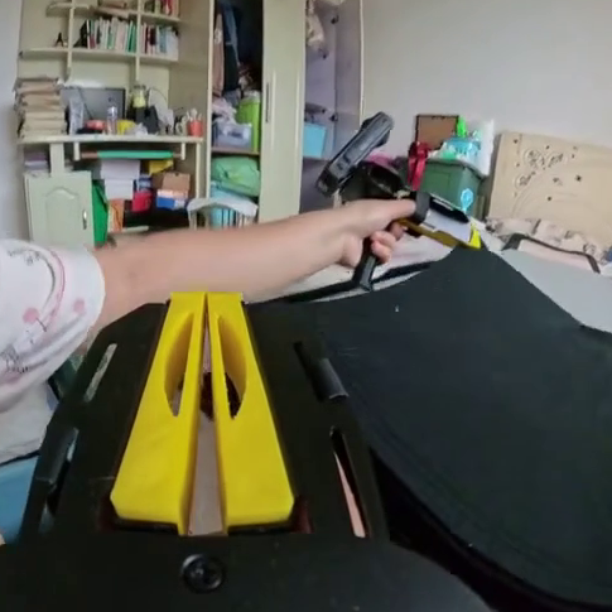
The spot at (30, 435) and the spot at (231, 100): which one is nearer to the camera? the spot at (30, 435)
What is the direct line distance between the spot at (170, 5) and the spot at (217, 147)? approximately 7.9 ft
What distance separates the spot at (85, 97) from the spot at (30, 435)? approximately 14.9 ft
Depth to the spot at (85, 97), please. approximately 11.6 ft
